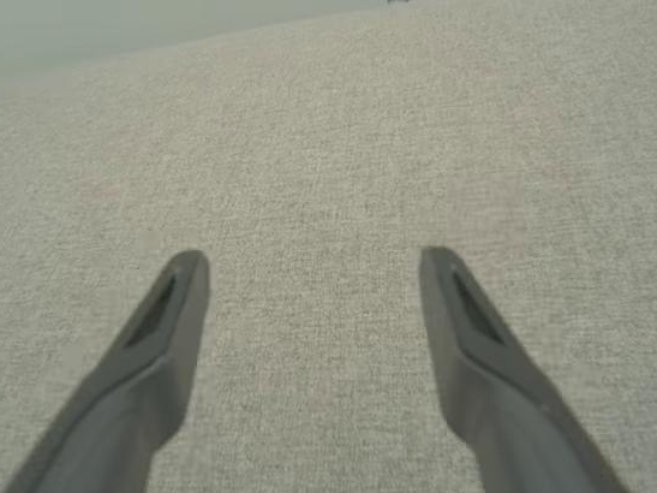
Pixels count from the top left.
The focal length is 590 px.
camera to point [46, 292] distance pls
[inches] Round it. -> 10 in
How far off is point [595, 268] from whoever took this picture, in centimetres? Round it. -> 20 cm
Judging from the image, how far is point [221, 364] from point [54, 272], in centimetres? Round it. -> 11 cm
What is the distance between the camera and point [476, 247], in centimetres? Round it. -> 22 cm
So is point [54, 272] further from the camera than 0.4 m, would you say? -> no
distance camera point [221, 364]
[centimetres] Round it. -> 21 cm
